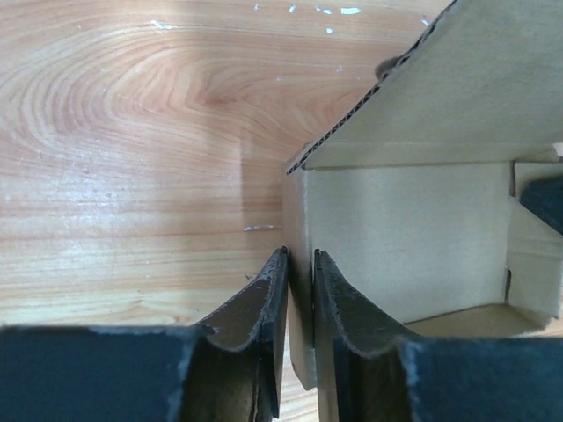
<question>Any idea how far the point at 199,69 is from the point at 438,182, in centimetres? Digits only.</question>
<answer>11.7</answer>
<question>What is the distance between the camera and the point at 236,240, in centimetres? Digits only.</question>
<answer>16.6</answer>
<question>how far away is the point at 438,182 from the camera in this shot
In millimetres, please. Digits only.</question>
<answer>176</answer>
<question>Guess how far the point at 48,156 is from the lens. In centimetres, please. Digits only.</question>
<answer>14.3</answer>
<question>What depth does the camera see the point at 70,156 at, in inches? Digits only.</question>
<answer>5.7</answer>
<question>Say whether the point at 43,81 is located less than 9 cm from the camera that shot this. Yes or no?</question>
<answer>no</answer>
